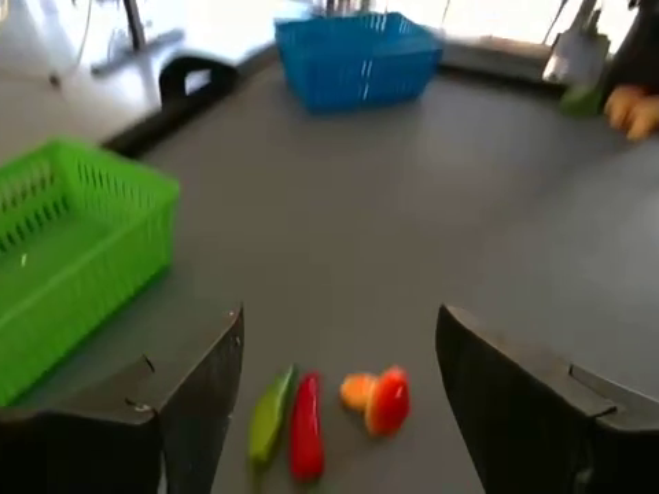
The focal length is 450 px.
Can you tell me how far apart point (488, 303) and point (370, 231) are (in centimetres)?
9.0

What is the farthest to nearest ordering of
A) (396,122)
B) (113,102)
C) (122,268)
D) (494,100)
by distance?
(113,102) → (494,100) → (396,122) → (122,268)

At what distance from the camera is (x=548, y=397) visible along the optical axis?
0.220ft

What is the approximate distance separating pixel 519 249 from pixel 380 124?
18.1 cm

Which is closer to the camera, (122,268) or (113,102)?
(122,268)

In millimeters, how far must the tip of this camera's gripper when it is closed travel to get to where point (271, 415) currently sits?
110

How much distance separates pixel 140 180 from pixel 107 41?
3235 mm

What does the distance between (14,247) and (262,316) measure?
16.9cm

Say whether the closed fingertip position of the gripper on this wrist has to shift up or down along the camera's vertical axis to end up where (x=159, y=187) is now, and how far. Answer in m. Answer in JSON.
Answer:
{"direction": "up", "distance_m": 0.054}

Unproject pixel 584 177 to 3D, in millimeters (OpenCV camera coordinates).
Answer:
(203, -55, 373)

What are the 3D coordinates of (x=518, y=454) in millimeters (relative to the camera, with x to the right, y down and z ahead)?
(30, 33, 72)

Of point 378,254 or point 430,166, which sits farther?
point 430,166

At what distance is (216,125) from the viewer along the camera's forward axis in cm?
40.6

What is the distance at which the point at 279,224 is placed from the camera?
312 millimetres

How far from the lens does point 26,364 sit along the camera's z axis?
0.649ft

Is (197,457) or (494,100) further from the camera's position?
(494,100)

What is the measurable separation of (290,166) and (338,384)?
19.8 centimetres

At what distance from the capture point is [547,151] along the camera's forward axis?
400 millimetres

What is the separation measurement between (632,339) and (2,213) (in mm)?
376

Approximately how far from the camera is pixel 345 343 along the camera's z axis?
0.803 feet

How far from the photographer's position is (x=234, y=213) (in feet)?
1.043

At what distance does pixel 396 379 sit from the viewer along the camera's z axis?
204mm

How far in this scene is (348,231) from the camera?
1.021ft

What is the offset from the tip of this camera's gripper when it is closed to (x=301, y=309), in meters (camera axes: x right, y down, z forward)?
(-0.018, 0.016, 0.149)

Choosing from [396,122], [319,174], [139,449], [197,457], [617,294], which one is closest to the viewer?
[139,449]

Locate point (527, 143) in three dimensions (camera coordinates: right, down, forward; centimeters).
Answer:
(17.4, -9.2, 40.9)

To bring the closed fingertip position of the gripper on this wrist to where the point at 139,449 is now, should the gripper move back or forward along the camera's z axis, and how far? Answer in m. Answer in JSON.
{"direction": "back", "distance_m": 0.057}
